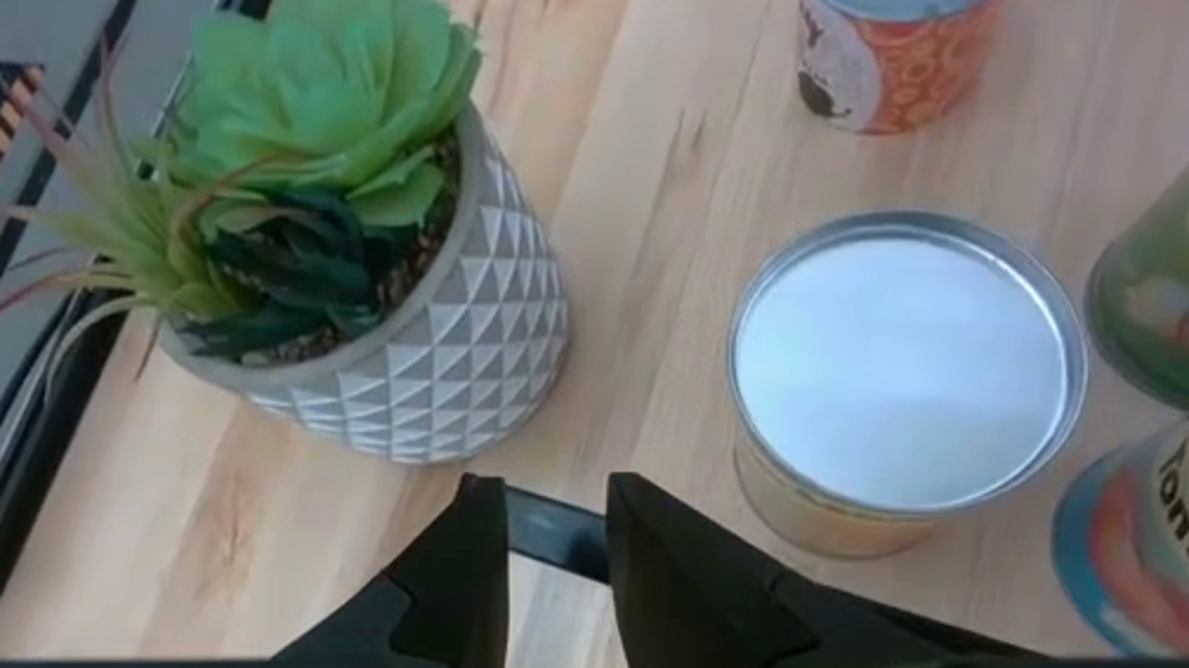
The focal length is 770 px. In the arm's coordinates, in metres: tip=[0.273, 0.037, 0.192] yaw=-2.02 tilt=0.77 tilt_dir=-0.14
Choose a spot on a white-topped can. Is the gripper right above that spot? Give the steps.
White-topped can: pixel (902, 404)
Spot straight below the gripper: (666, 614)
Gap right in the picture ≈ 0.062 m
Gap up in the picture ≈ 0.030 m
Picture right, in the arm's axes = (cos(yaw), sin(yaw)) = (cos(-2.02), sin(-2.02)) = (-0.434, -0.901)
Picture up, in the arm's axes = (-sin(yaw), cos(yaw)) = (0.901, -0.434)
Move = gap right × picture right + gap up × picture up = 0.062 × (-0.434, -0.901) + 0.030 × (0.901, -0.434) = (0.000, -0.069) m
Target = tip + move = (0.273, 0.037) + (0.000, -0.069) = (0.273, -0.032) m
Distance to move = √(0.000² + (-0.069)²) = 0.069 m
Lined up (within 0.02 m)? 0.069 ≥ 0.02, so no
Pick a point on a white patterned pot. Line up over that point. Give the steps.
White patterned pot: pixel (473, 322)
Spot straight below the gripper: (666, 614)
Gap right in the picture ≈ -0.047 m
Gap up in the picture ≈ 0.085 m
Picture right, in the arm's axes = (cos(yaw), sin(yaw)) = (cos(-2.02), sin(-2.02)) = (-0.434, -0.901)
Picture up, in the arm's axes = (-sin(yaw), cos(yaw)) = (0.901, -0.434)
Move = gap right × picture right + gap up × picture up = -0.047 × (-0.434, -0.901) + 0.085 × (0.901, -0.434) = (0.097, 0.005) m
Target = tip + move = (0.273, 0.037) + (0.097, 0.005) = (0.370, 0.042) m
Distance to move = √(0.097² + 0.005²) = 0.097 m
Already lined up (within 0.02 m)? 0.097 ≥ 0.02, so no
